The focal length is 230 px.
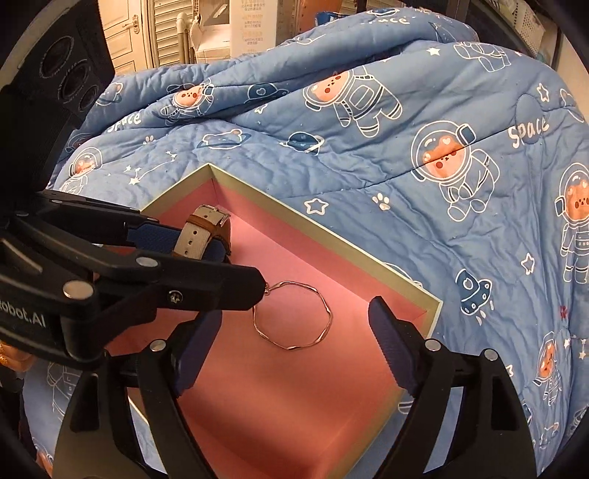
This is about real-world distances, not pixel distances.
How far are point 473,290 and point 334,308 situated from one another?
14.6 cm

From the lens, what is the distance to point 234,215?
198mm

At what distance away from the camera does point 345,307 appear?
0.16m

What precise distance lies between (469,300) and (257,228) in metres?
0.21

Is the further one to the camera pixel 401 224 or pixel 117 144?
pixel 117 144

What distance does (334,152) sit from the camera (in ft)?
0.82

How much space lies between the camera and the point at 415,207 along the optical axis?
0.20 metres

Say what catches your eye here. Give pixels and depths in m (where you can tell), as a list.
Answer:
- thin wavy wire bangle (327, 320)
- cream-rimmed box (331, 235): 0.134 m
- watch (200, 235): 0.116 m
- blue quilt (405, 184): 0.210 m

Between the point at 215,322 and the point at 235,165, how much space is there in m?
0.18

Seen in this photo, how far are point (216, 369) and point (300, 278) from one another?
90 mm

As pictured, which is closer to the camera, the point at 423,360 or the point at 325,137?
the point at 423,360

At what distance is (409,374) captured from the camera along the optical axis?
2.49 inches

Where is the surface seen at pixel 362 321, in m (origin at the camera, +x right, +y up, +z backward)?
(0.049, -0.060, -0.150)

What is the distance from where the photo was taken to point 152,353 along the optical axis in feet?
0.20

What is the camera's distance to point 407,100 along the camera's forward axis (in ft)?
0.57

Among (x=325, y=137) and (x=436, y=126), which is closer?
(x=436, y=126)

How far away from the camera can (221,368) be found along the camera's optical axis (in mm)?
125

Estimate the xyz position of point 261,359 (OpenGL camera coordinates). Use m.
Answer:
(-0.021, -0.079, -0.132)
